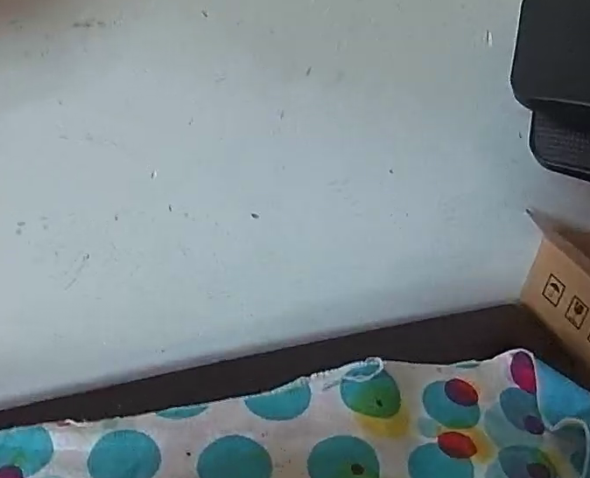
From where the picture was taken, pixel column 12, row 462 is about 6.0 inches away.
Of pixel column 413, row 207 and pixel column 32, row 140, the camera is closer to pixel column 32, row 140.
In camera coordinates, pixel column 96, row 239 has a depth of 6.6 inches.
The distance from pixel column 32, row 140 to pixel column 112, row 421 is 4.0 inches.
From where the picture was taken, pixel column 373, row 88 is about 7.3 inches away.
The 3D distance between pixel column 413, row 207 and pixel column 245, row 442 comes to 4.5 inches.
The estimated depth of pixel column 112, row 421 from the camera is 6.8 inches.
